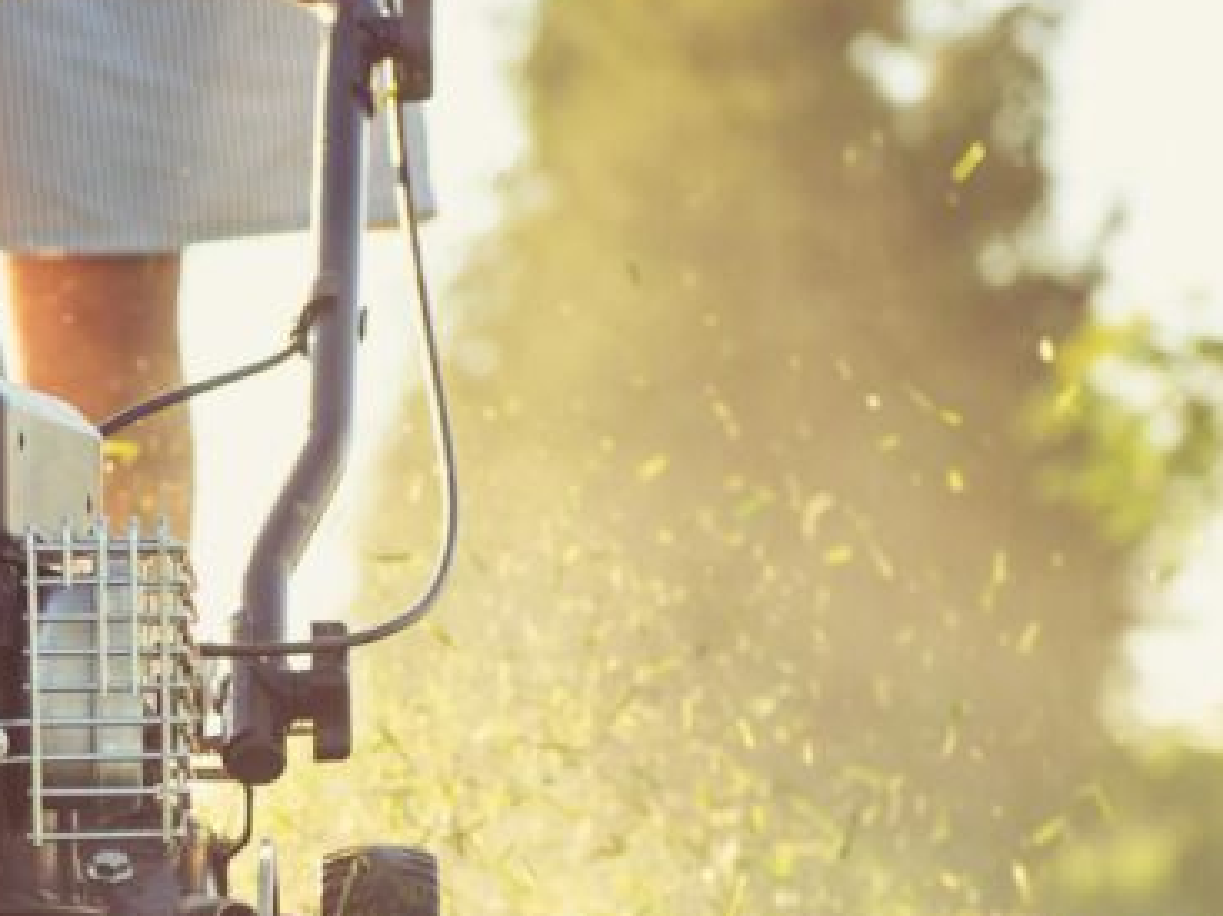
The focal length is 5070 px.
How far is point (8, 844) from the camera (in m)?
2.09
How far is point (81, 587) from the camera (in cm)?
207.0
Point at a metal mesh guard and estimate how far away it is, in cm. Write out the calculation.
Location: (111, 684)
Edge pixels: (104, 521), (114, 844)
Size in the image = √((114 − 104)² + (844 − 521)²) = 323 px
Physical size ≈ 13.2 cm
Depth = focal length × physical size / size in the image = 5070 × 13.2 / 323 = 207.2 cm
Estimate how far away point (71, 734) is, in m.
2.07
